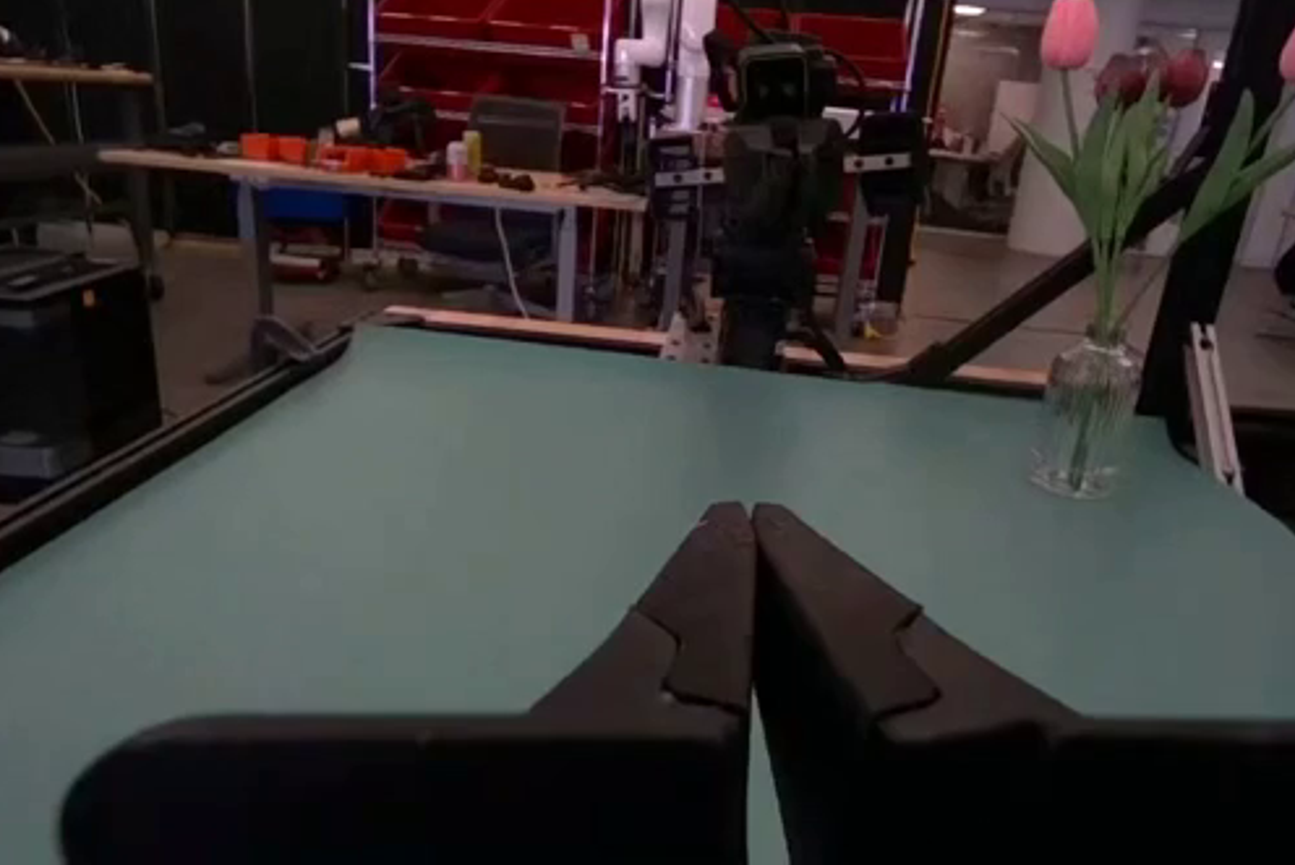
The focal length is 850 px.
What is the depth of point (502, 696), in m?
0.35
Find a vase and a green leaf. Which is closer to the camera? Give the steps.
Vase: at (1090, 393), depth ≈ 59.1 cm
Green leaf: at (1236, 147), depth ≈ 52.2 cm
Depths: 52.2 < 59.1
Closer to the camera: green leaf
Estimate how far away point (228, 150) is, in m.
3.04
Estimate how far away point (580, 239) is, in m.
3.30
